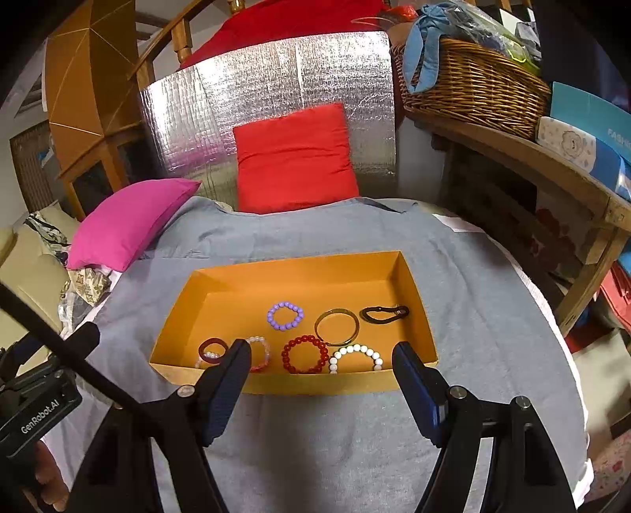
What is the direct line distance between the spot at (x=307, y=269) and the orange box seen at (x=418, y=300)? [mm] ~183 millimeters
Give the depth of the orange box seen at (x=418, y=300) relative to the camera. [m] ~0.292 meters
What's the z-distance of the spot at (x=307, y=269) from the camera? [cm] ~39.3 centimeters
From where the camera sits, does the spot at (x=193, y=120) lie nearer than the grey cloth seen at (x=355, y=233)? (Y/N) N
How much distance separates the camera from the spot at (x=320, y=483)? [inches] ~7.5 inches
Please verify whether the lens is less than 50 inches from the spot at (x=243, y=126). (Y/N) Y
